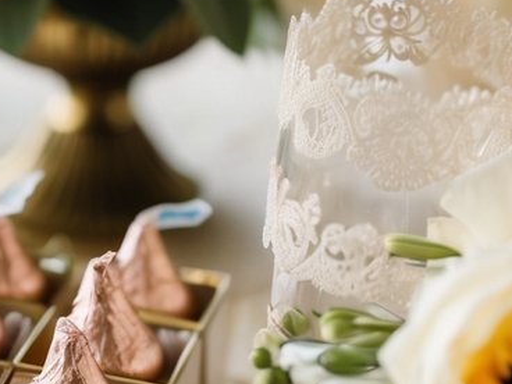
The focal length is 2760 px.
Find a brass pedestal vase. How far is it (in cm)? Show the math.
Pixel: (92, 132)
Endpoints: (80, 241), (107, 32)
Apparent size = √((107 - 80)² + (241 - 32)²) = 211 px
Physical size ≈ 5.6 cm
Distance = focal length × physical size / apparent size = 2760 × 5.6 / 211 = 73.3 cm
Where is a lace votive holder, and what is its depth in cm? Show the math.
Pixel: (381, 137)
Endpoints: (277, 319), (457, 0)
Apparent size = √((457 - 277)² + (319 - 0)²) = 366 px
Physical size ≈ 7.3 cm
Distance = focal length × physical size / apparent size = 2760 × 7.3 / 366 = 55.0 cm
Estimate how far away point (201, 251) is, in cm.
72.7
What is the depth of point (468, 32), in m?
0.55
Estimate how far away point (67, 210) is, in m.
0.73
